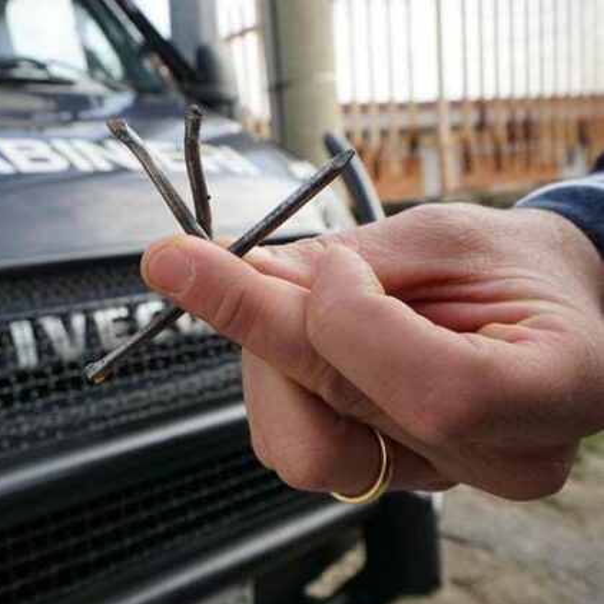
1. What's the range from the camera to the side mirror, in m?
3.31 m
